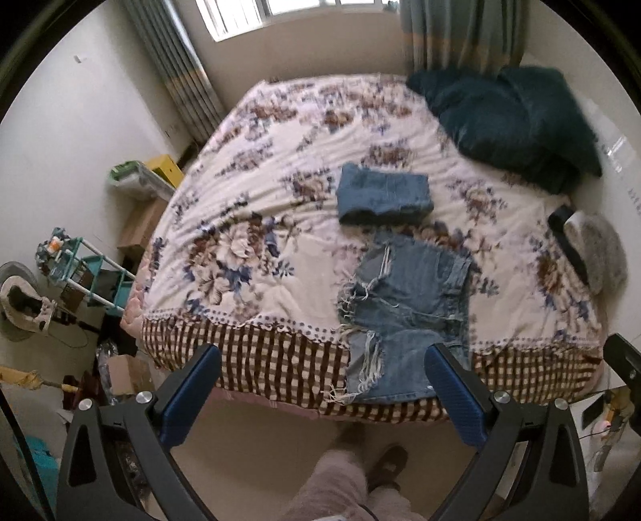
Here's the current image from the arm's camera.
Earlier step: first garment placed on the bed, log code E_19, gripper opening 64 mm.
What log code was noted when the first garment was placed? E_19
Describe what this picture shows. A wide-angle view of a bedroom shows two gripper jaws in front of a bed with a floral cover, on which denim clothes and a dark bundle of fabric are lying, with a person's legs visible below.
Calculate the distance from point (158, 218) to the floral quilt at (281, 168). (in cm) A rough figure will do. 114
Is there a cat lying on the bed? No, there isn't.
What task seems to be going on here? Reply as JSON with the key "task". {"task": "folding denim clothes on a bed"}
